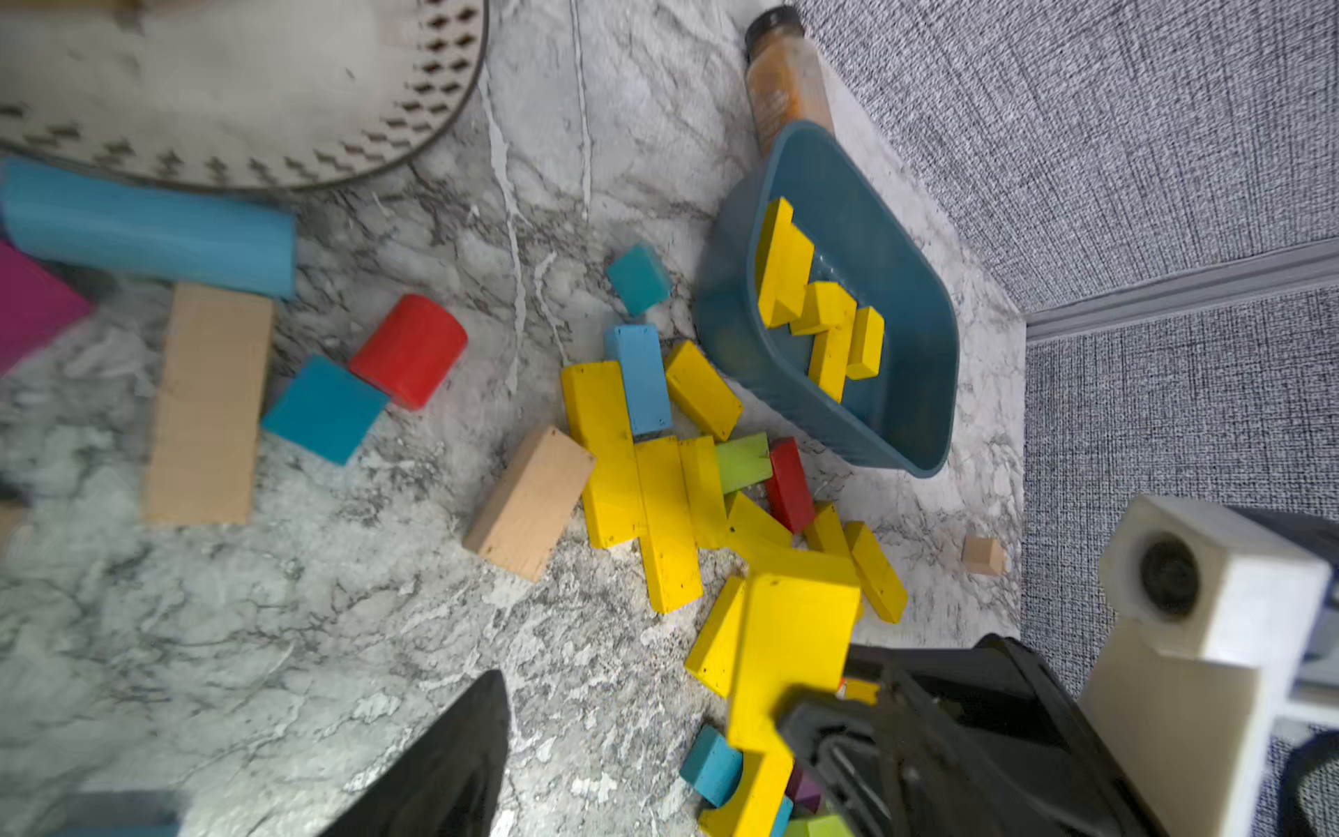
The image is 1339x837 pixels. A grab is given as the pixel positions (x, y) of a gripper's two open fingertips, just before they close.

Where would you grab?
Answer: [[603, 242], [649, 329]]

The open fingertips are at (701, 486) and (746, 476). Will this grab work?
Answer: No

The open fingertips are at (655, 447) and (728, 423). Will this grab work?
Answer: No

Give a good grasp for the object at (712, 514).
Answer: [[676, 501], [724, 484]]

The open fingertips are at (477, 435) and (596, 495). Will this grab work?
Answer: Yes

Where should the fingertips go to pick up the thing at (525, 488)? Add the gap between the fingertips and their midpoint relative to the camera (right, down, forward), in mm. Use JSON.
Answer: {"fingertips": [[473, 470], [570, 524]], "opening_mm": 53, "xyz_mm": [-75, 32, 220]}

